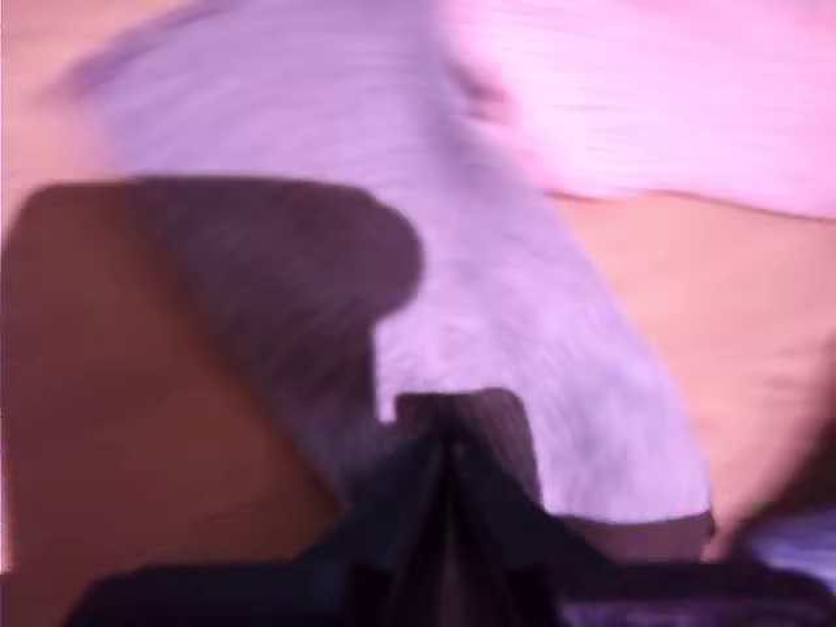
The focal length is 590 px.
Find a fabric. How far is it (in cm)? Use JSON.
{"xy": [446, 281], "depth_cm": 13.3}
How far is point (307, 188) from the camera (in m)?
0.130
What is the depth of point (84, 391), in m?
0.121
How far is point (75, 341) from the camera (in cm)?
12.2
